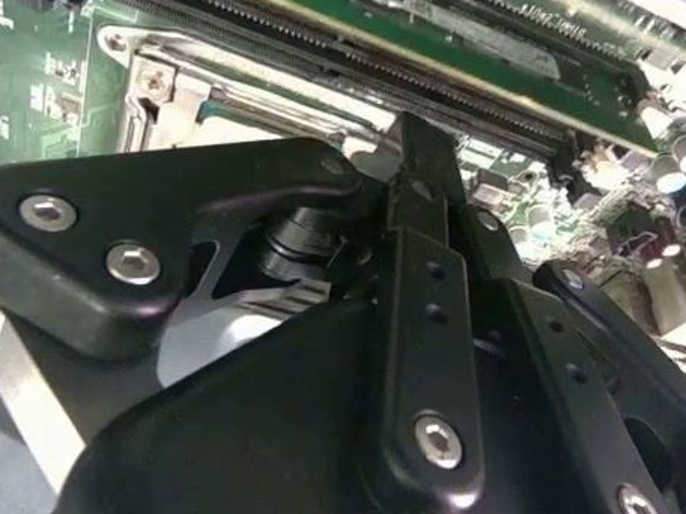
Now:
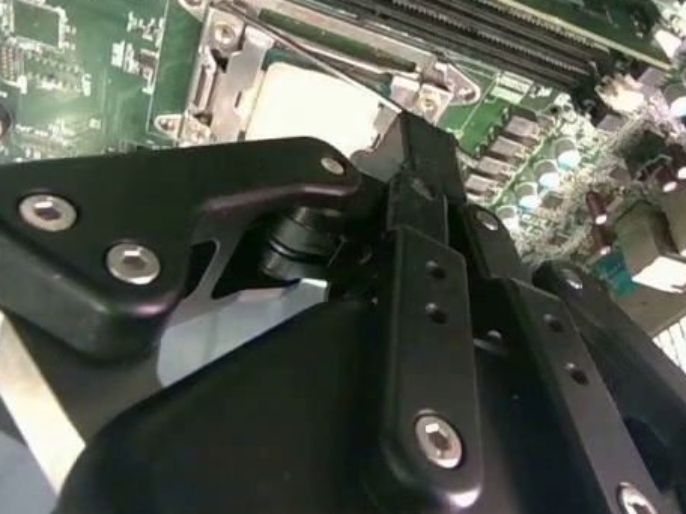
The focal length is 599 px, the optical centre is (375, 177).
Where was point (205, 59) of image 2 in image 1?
[132, 109]
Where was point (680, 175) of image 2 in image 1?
[666, 252]
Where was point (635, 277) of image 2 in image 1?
hidden
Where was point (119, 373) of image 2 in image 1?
on the gripper
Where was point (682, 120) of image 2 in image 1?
[670, 196]
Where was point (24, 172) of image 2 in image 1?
on the gripper
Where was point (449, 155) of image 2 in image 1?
on the gripper
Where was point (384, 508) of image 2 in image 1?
on the gripper
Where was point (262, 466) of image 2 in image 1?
on the gripper
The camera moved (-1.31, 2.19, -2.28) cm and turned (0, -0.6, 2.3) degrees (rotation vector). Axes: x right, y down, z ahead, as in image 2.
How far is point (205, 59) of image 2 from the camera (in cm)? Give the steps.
In image 1: (132, 109)
Lens distortion: small
With the camera's turn undone = (132, 109) rotated by (0, 0.6, -2.3) degrees = (137, 119)
Shift in x = 137 - 205 = -68 px
Pixels from centre = 137 - 375 = -238 px
Depth = (focal length * move right - pixels from centre * move ahead) / shift = (599 * (-1.31) - (-238) * (-2.28)) / (-68) = (-784.69 - 542.64) / (-68) = -1327.33 / (-68) = 19.5 cm
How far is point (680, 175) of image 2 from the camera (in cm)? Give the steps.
In image 1: (666, 252)
Lens distortion: small
With the camera's turn undone = (666, 252) rotated by (0, 0.6, -2.3) degrees = (677, 240)
Shift in y = 240 - 175 = 65 px
Pixels from centre = 240 - 177 = 63 px
Depth = (focal length * move down - pixels from centre * move ahead) / shift = (599 * 2.19 - 63 * (-2.28)) / 65 = (1311.81 - (-143.64)) / 65 = 1455.45 / 65 = 22.4 cm
